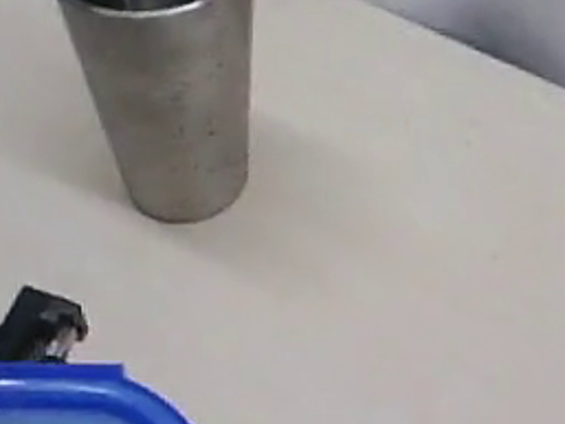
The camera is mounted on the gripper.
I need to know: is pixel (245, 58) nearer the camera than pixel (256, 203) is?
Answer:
Yes.
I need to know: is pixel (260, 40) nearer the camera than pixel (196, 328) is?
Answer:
No.
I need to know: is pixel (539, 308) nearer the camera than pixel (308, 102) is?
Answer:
Yes.
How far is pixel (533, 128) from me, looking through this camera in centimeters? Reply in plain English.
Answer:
The depth of pixel (533, 128) is 58.4 centimetres.
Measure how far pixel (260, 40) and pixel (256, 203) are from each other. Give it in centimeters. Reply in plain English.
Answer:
The direct distance between pixel (260, 40) and pixel (256, 203) works out to 12.1 centimetres.
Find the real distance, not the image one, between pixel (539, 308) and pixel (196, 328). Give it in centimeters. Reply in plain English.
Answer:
Between pixel (539, 308) and pixel (196, 328), the distance is 16.3 centimetres.
